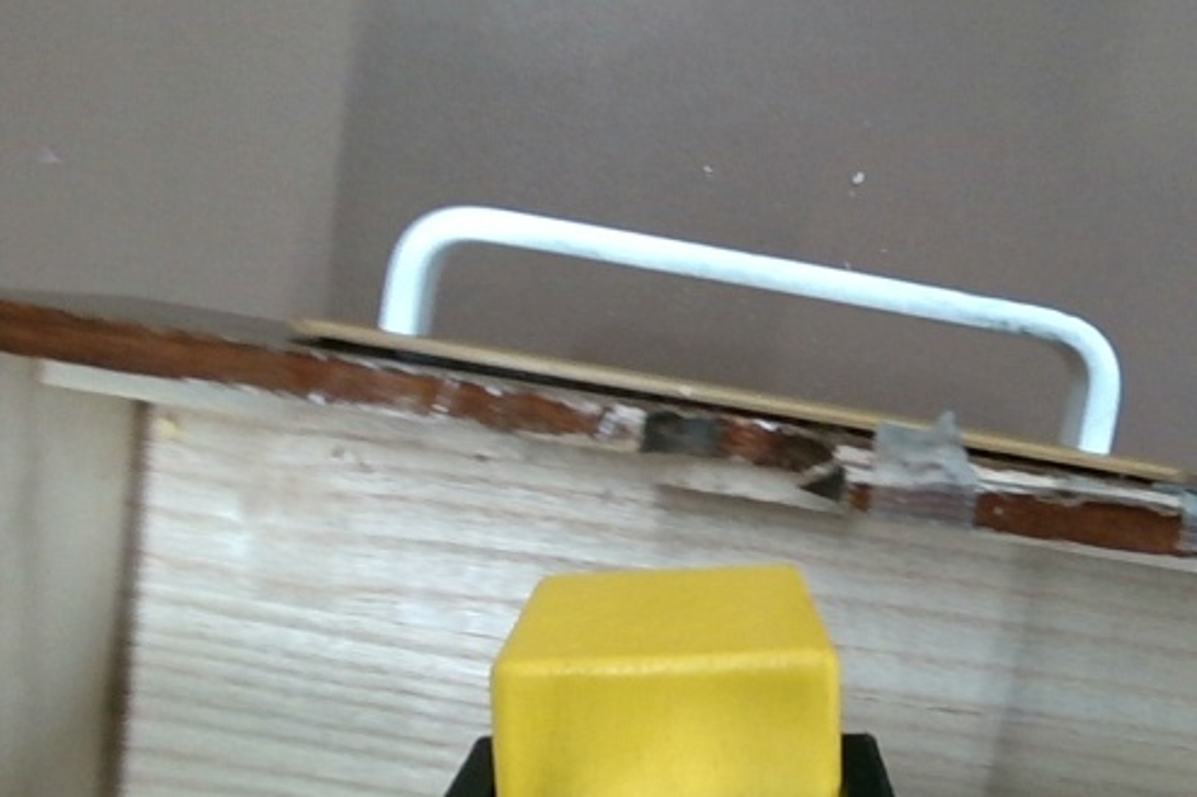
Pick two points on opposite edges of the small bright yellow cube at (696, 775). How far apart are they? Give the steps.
Actual size ≈ 5.0 cm
Edge pixels: (496, 782), (842, 770)
Size in pixels = √((842 − 496)² + (782 − 770)²) = 346 px
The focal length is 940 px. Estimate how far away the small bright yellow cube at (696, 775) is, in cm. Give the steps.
Depth = focal length × actual size ÷ size in pixels = 940 × 5.0 ÷ 346 = 13.6 cm
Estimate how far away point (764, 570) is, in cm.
17.7
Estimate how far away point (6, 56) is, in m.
0.32
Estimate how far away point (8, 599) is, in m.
0.20
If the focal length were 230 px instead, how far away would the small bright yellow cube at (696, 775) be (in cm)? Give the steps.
Depth = focal length × actual size ÷ size in pixels = 230 × 5.0 ÷ 346 = 3.3 cm
